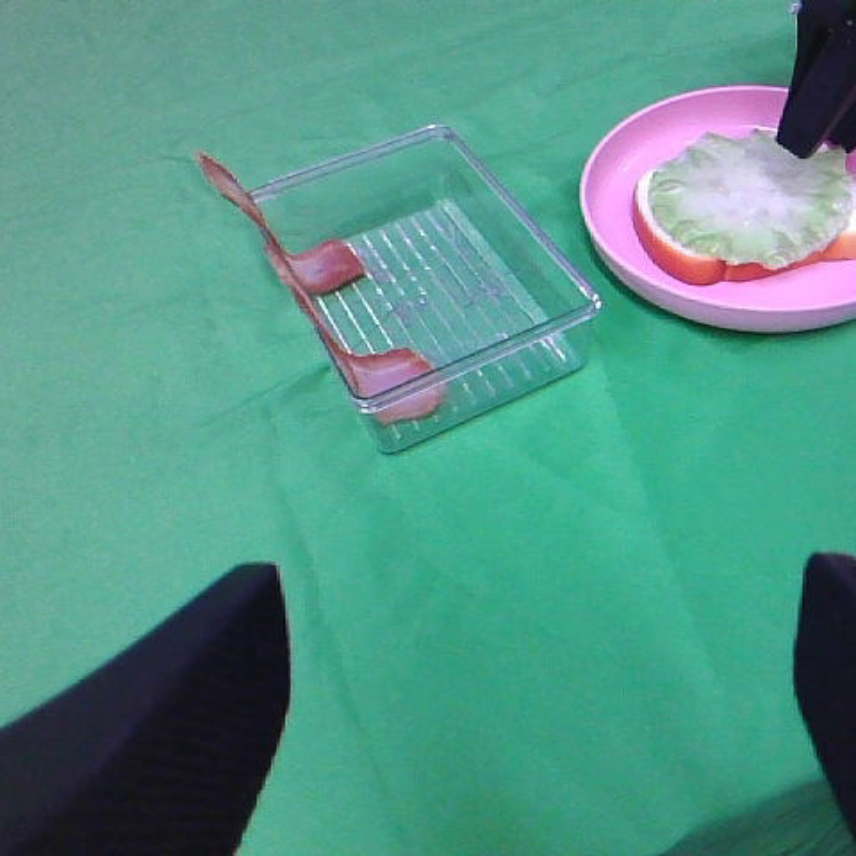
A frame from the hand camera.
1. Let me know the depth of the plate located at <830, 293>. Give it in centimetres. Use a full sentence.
The z-distance from the camera to the plate is 49.7cm.
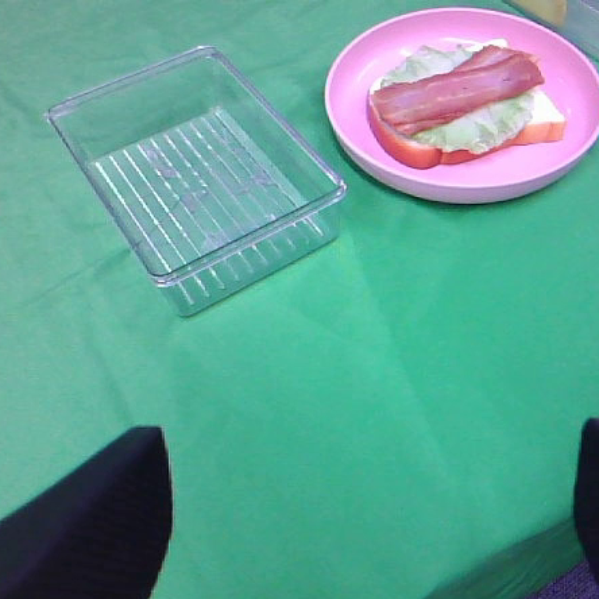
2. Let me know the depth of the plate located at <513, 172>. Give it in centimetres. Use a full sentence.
The z-distance from the camera to the plate is 49.1cm.
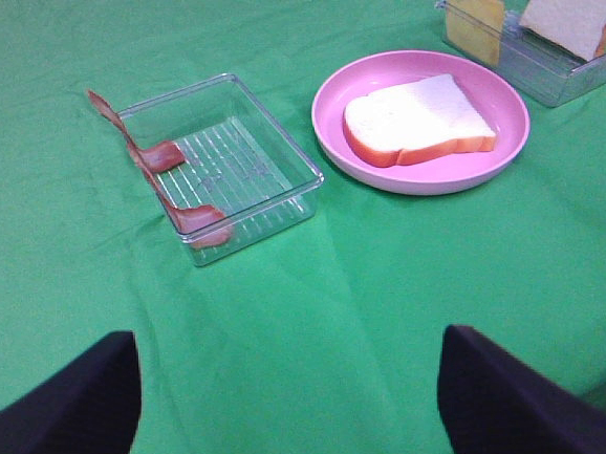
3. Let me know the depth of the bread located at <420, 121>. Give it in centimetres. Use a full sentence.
The z-distance from the camera to the bread located at <420, 121> is 51.4cm.
